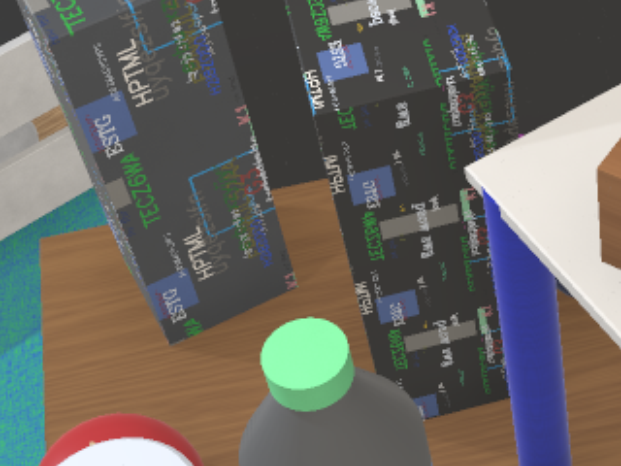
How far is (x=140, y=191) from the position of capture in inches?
28.41

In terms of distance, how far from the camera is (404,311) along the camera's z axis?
68.2 centimetres

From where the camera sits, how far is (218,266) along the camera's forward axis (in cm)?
77.5

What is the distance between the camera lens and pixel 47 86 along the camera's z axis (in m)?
1.675

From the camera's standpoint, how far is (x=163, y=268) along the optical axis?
2.495 feet

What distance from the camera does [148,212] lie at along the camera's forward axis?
0.732 metres
